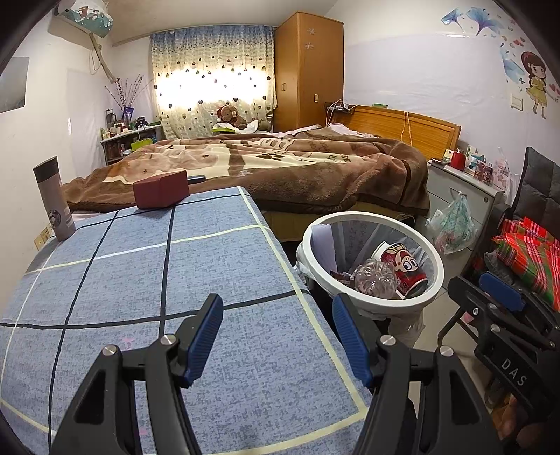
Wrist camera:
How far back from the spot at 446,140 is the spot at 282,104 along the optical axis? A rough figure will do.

122 centimeters

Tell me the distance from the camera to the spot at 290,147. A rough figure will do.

118 centimeters

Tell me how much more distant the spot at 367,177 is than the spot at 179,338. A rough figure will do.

73 centimeters

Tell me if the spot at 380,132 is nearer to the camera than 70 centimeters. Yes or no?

no

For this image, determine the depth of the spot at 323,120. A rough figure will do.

195 centimeters

